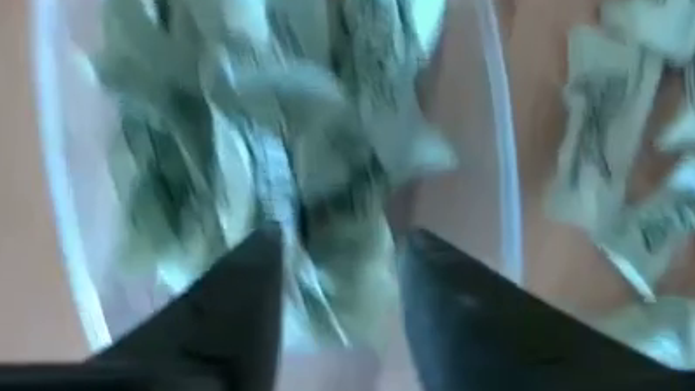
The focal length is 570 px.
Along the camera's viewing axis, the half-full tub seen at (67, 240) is 16.1cm out.
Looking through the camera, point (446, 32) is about 16.9cm away.
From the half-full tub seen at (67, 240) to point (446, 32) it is 12.8cm.
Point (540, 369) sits 6.4cm from the camera.
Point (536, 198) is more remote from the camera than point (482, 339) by 10.2cm.
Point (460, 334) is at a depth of 8.4cm.
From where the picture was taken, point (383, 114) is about 13.7cm away.
